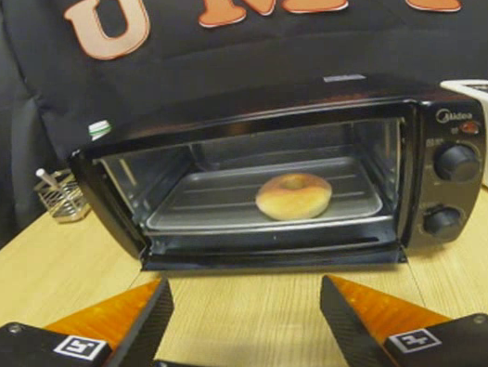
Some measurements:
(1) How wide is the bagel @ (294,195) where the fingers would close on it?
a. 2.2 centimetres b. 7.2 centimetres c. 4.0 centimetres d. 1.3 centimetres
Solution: b. 7.2 centimetres
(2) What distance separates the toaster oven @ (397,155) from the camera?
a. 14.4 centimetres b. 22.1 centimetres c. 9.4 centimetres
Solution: b. 22.1 centimetres
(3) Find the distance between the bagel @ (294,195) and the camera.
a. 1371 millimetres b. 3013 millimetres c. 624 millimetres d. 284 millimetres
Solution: d. 284 millimetres
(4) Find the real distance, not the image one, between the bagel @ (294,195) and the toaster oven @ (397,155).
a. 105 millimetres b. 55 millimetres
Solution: a. 105 millimetres
